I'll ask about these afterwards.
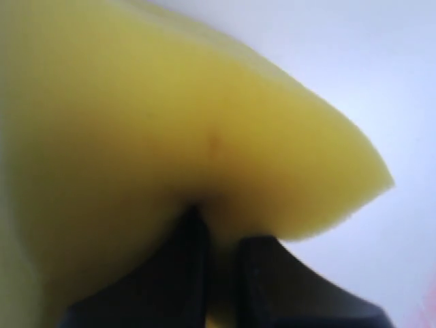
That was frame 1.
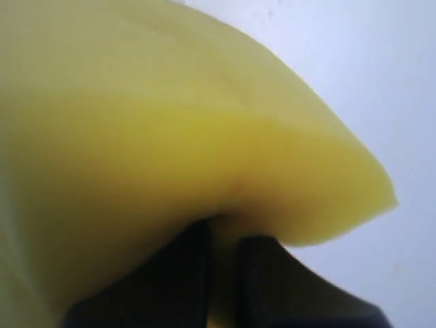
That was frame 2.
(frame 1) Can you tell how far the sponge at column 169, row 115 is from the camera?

Around 11.3 centimeters.

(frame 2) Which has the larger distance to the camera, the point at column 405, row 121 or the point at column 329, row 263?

The point at column 329, row 263 is further away.

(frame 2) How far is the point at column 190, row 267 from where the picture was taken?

I'd say 7.3 centimeters.

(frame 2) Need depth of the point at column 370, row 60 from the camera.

It's 13.7 centimeters away.

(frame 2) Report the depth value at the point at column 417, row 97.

I'd say 15.6 centimeters.

